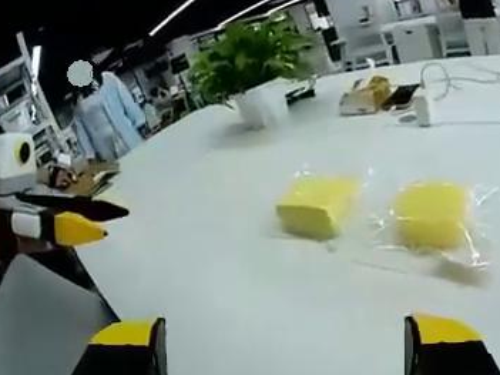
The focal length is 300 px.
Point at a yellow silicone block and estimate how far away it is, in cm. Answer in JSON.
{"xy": [315, 207], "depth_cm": 35.8}
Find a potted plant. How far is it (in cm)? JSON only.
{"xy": [255, 54], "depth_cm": 78.1}
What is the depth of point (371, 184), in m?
0.43
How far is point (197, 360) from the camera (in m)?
0.27
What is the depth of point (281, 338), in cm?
26.1
